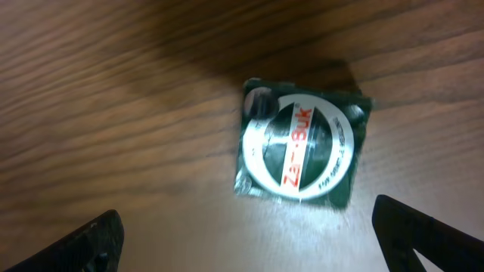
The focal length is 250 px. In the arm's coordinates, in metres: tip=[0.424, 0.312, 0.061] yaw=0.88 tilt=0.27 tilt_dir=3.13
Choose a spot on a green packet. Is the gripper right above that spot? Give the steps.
Green packet: pixel (303, 129)
Going straight down, the gripper lands at: (251, 186)
Offset right in the image ≈ 0.024 m
Offset up in the image ≈ 0.032 m
Image right, in the arm's axes = (cos(yaw), sin(yaw)) = (cos(0.88), sin(0.88)) = (0.637, 0.771)
Image up, in the arm's axes = (-sin(yaw), cos(yaw)) = (-0.771, 0.637)
Move = offset right × image right + offset up × image up = 0.024 × (0.637, 0.771) + 0.032 × (-0.771, 0.637) = (-0.009, 0.039) m
Target = tip + move = (0.424, 0.312) + (-0.009, 0.039) = (0.415, 0.351) m
Length of the move = √((-0.009)² + 0.039²) = 0.040 m
Lined up (within 0.02 m)? 0.040 ≥ 0.02, so no
